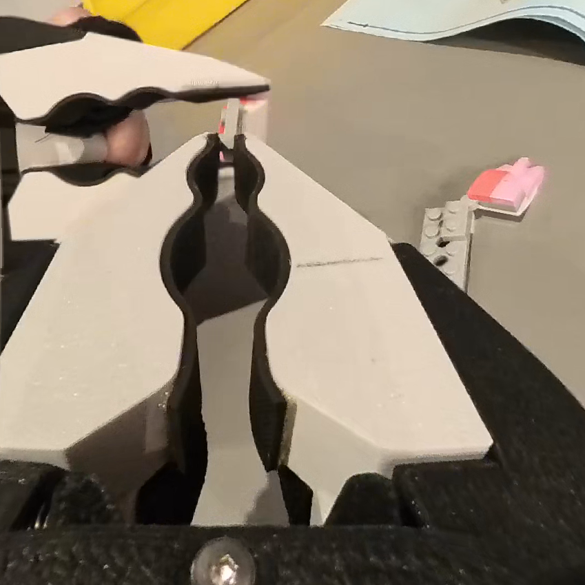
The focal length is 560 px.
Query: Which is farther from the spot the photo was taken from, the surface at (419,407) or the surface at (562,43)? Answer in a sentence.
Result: That would be the surface at (562,43).
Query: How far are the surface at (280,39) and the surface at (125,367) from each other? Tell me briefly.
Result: Estimated: 13.3 inches.
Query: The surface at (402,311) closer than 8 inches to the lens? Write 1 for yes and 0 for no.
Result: 1
